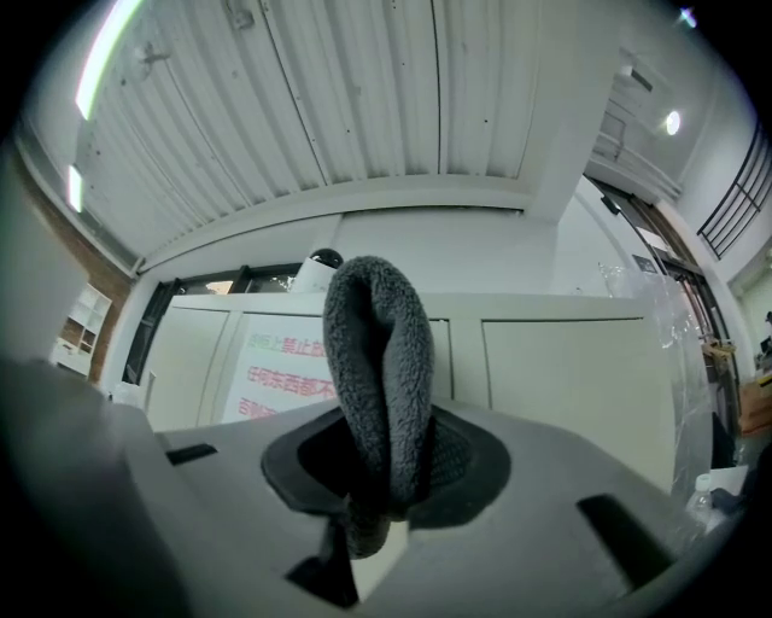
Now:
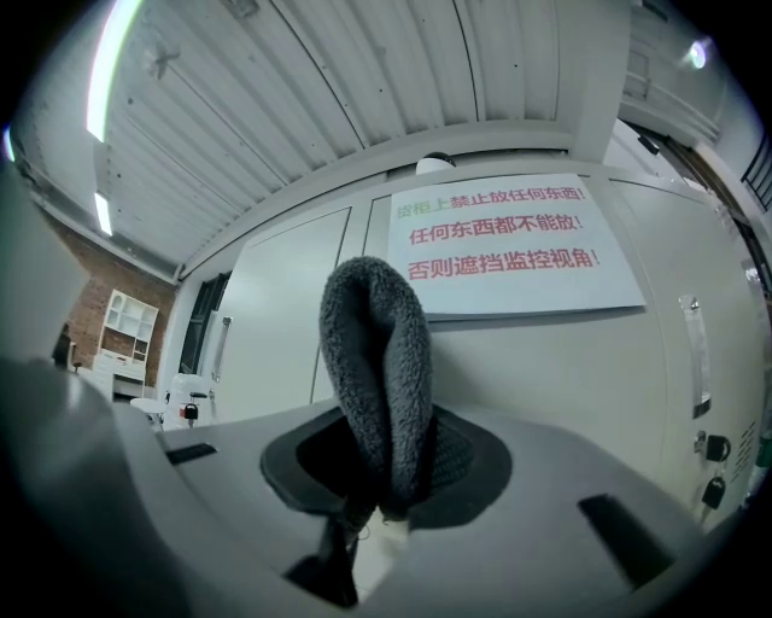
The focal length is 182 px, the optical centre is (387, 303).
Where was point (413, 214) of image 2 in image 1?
[257, 345]
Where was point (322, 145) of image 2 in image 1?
[287, 174]
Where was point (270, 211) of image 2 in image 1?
[232, 229]
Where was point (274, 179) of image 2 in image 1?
[239, 197]
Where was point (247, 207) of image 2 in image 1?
[211, 218]
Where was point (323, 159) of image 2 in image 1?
[287, 188]
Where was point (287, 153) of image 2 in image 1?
[255, 176]
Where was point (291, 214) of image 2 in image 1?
[249, 236]
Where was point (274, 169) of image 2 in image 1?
[240, 188]
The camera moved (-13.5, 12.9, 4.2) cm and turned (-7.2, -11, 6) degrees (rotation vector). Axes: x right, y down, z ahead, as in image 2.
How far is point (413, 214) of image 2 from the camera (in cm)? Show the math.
Same point in image 1: (257, 345)
Lens distortion: too large to triangulate
Depth by eye ~ 17.4 cm
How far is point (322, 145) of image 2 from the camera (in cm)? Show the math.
Same point in image 1: (287, 174)
Lens distortion: too large to triangulate
Depth by eye ~ 96.3 cm
